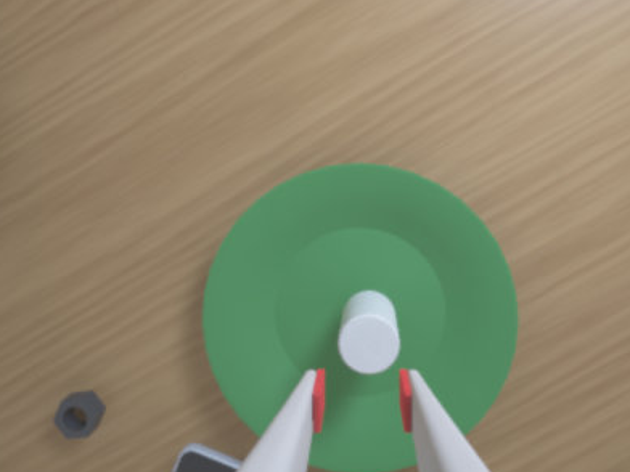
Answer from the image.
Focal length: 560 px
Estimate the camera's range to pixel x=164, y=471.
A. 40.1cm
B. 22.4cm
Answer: A
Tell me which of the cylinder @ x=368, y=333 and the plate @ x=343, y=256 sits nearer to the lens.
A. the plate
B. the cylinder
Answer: B
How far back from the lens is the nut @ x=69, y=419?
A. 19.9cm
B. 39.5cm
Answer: B
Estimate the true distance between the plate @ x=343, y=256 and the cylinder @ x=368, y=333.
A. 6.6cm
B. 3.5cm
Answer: A
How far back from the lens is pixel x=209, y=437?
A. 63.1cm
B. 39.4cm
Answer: B
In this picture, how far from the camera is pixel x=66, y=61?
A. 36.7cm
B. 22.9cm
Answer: A
